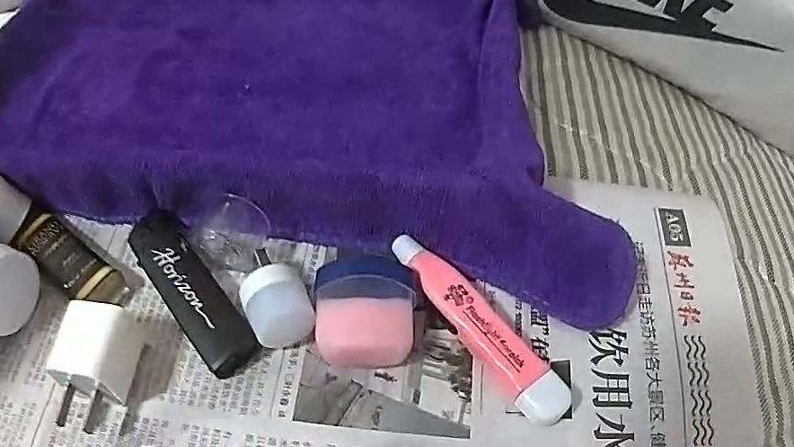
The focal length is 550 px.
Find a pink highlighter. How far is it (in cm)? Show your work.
Pixel: (483, 328)
Endpoints: (406, 235), (561, 418)
Apparent span = √((561 − 406)² + (418 − 235)²) = 240 px
Actual span ≈ 8.7 cm
Depth = focal length × actual span ÷ apparent span = 550 × 8.7 ÷ 240 = 19.9 cm
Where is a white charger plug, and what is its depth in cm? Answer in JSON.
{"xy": [97, 355], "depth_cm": 16.2}
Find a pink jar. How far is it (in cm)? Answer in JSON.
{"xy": [362, 315], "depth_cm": 18.6}
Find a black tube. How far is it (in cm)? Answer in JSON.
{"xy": [191, 292], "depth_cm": 19.2}
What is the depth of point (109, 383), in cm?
16.4
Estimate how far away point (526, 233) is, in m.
0.19
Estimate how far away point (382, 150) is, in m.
0.24
